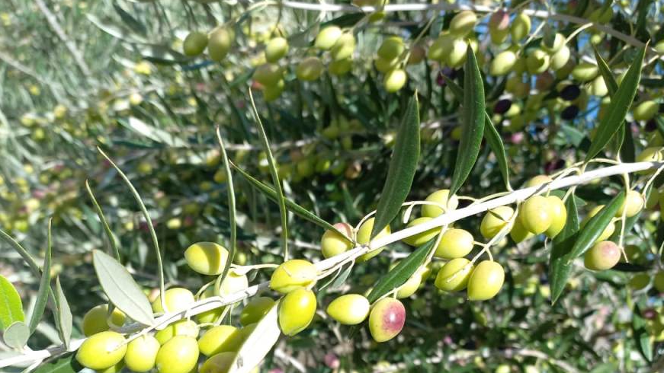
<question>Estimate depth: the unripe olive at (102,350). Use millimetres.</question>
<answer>230 millimetres</answer>
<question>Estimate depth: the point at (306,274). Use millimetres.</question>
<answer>235 millimetres</answer>
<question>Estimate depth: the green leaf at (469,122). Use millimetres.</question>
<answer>258 millimetres</answer>
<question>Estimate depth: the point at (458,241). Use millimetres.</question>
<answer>259 millimetres</answer>
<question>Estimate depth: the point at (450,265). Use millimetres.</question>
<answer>262 millimetres</answer>
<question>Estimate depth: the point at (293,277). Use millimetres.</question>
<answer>234 millimetres</answer>
